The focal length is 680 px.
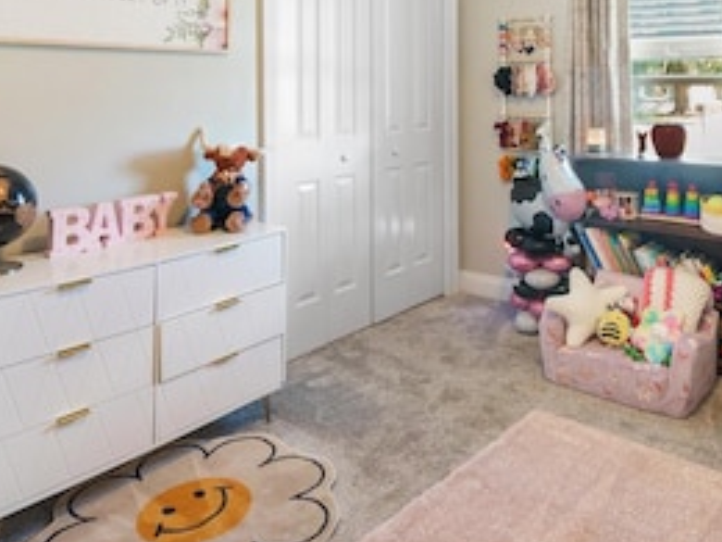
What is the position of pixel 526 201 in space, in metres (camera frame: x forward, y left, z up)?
(3.57, -0.92, 0.39)

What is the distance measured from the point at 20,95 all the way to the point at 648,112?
260cm

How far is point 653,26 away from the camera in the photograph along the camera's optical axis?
3.01 metres

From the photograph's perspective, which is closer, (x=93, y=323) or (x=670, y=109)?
(x=93, y=323)

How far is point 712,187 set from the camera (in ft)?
9.45

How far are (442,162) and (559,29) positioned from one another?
0.99 m

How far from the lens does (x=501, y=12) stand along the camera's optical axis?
353cm

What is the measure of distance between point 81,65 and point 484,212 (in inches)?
88.6

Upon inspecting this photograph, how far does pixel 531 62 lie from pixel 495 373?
5.43ft

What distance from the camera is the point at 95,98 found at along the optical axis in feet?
7.84

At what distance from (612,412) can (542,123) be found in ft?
5.30

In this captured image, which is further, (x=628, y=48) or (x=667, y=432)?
(x=628, y=48)

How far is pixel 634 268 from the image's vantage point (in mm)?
3048

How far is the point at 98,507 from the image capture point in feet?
7.21

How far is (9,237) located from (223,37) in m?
1.13

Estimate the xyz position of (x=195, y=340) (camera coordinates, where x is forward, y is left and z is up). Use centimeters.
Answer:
(235, 50, -20)

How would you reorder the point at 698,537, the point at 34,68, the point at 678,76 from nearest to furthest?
the point at 698,537 < the point at 34,68 < the point at 678,76

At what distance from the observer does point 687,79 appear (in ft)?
9.70

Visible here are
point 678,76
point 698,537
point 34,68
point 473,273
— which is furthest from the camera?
point 473,273

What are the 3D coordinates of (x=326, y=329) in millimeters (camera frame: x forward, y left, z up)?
(3402, 129, -256)

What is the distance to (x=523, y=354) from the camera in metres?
3.11

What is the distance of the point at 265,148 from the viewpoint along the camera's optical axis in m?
2.94

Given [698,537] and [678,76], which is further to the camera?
[678,76]
